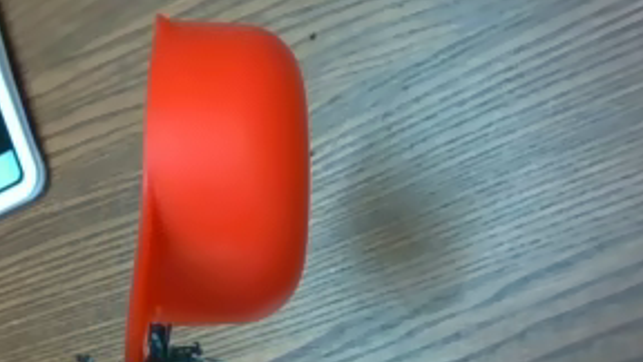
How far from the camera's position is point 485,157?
0.299m

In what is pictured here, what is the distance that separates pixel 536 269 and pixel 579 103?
63 millimetres

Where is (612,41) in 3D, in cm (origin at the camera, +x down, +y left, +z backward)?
(-5.2, -10.5, -29.4)

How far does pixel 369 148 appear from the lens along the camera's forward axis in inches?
12.13

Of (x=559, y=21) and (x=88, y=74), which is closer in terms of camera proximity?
(x=559, y=21)

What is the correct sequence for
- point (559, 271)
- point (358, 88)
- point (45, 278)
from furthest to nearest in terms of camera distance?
point (45, 278) > point (358, 88) > point (559, 271)

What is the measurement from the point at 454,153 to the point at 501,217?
3.0cm

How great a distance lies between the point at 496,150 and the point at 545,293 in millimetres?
55

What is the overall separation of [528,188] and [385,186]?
52 mm

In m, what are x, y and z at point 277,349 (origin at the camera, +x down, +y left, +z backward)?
(0.070, 0.019, -0.307)

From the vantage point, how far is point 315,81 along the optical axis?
12.44 inches

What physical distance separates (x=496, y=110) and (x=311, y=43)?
0.262ft

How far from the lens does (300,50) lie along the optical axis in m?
0.319

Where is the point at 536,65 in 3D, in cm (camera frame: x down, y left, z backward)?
(-4.4, -8.0, -29.8)

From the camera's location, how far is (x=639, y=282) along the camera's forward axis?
284 mm

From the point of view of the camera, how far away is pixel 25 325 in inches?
13.14

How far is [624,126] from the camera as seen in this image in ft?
0.952

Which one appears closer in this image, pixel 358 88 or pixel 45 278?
pixel 358 88

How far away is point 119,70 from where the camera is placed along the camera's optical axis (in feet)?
1.105

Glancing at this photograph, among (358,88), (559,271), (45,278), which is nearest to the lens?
(559,271)

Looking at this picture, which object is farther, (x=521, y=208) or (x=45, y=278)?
(x=45, y=278)

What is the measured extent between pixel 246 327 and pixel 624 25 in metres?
0.186

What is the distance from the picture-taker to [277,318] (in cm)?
30.9
